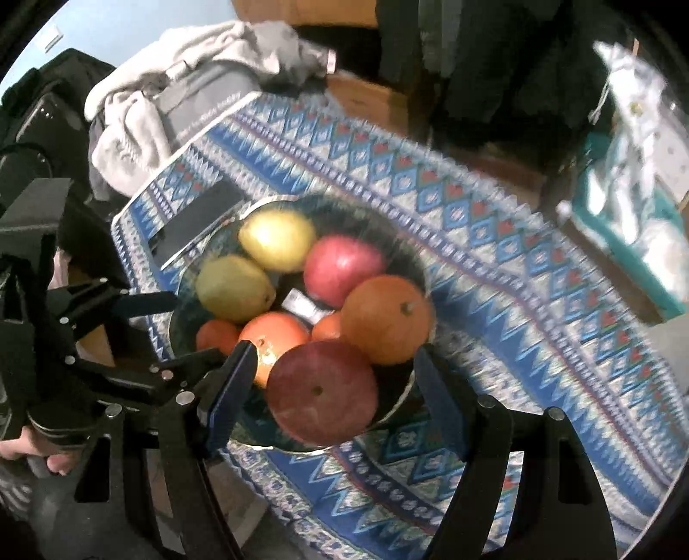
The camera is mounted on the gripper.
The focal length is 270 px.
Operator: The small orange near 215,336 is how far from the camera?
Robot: In camera coordinates, the small orange near 215,336 has a depth of 218 millimeters.
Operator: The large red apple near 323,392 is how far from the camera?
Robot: In camera coordinates, the large red apple near 323,392 has a depth of 145 millimeters.
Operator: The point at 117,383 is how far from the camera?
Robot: In camera coordinates, the point at 117,383 has a depth of 94 millimeters.
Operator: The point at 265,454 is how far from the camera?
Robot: In camera coordinates, the point at 265,454 has a depth of 199 millimeters.
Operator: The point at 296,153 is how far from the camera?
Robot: In camera coordinates, the point at 296,153 has a depth of 352 millimeters.
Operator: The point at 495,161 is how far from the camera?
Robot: In camera coordinates, the point at 495,161 has a depth of 567 millimeters.
